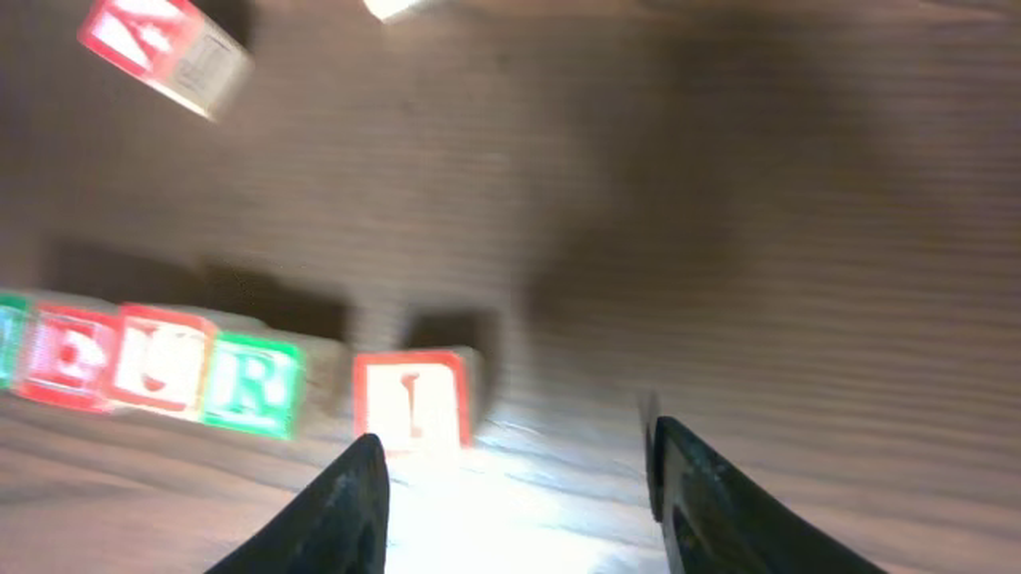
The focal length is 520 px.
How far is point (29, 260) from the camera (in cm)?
19.6
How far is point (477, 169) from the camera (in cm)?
17.9
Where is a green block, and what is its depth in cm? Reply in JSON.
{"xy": [252, 381], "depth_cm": 15.1}
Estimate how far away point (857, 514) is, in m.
0.16
